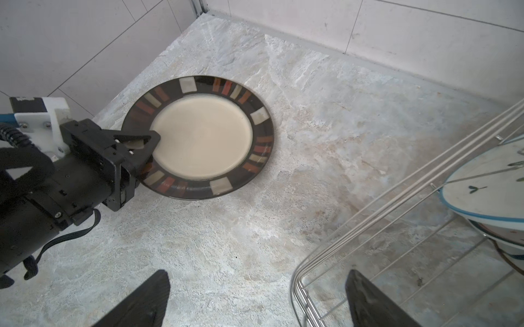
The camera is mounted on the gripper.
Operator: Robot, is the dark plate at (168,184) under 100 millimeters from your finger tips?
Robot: no
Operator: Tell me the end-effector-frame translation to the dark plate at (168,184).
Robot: left: 112 millimeters / down: 36 millimeters / forward: 161 millimeters
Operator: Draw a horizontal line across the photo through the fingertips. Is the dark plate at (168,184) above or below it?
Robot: above
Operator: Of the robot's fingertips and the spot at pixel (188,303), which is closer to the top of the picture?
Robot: the robot's fingertips
